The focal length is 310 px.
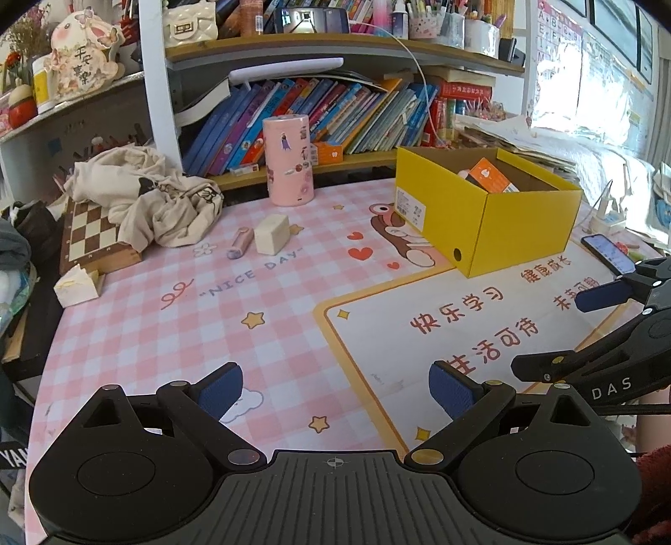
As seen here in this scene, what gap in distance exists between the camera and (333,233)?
48.1 cm

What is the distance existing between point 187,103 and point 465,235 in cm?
73.7

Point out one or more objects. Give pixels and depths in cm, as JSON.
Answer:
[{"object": "crumpled beige cloth", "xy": [147, 196], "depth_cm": 42.1}, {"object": "pink cylinder", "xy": [288, 160], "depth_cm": 51.7}, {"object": "small pink tube", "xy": [240, 242], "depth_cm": 43.9}, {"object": "yellow cardboard box", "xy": [516, 228], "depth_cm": 36.0}, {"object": "pale wedge", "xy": [76, 285], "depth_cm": 34.6}, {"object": "cream block", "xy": [272, 234], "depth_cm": 41.5}]

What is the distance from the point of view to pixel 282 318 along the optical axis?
334mm

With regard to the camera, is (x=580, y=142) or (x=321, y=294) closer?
(x=321, y=294)

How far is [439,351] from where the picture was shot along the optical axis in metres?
0.290

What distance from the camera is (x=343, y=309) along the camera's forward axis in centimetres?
34.3

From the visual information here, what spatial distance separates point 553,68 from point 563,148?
456mm

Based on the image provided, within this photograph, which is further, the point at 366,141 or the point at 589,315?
the point at 366,141

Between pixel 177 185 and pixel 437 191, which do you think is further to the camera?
pixel 177 185

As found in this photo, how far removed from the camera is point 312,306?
348 mm

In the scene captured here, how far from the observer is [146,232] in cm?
43.0

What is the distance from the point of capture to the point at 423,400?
0.247m

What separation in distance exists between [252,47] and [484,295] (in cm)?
61.2

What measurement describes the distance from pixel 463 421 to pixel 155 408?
0.291ft

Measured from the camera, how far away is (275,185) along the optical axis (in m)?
0.549

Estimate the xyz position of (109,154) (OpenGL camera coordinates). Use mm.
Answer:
(-396, 214, -420)

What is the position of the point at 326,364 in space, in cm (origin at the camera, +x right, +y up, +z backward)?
(-0.8, -8.5, -28.2)
